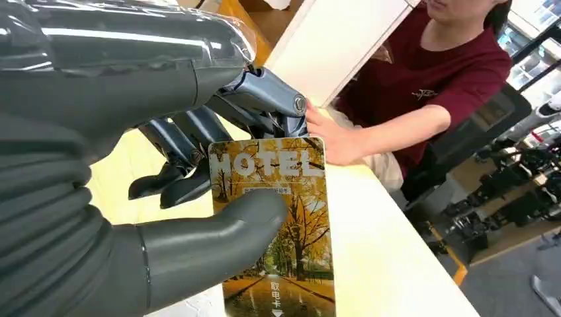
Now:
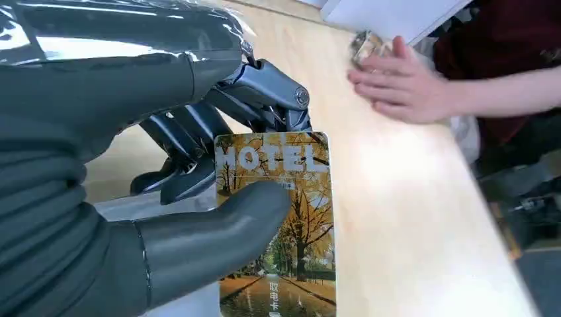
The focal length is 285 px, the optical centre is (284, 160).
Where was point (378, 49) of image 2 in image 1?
hidden
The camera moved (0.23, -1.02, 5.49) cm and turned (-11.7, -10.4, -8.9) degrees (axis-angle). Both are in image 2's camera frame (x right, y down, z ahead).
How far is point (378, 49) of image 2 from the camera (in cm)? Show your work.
Same point in image 1: hidden, so can't triangulate
Depth by eye ≈ 42.8 cm
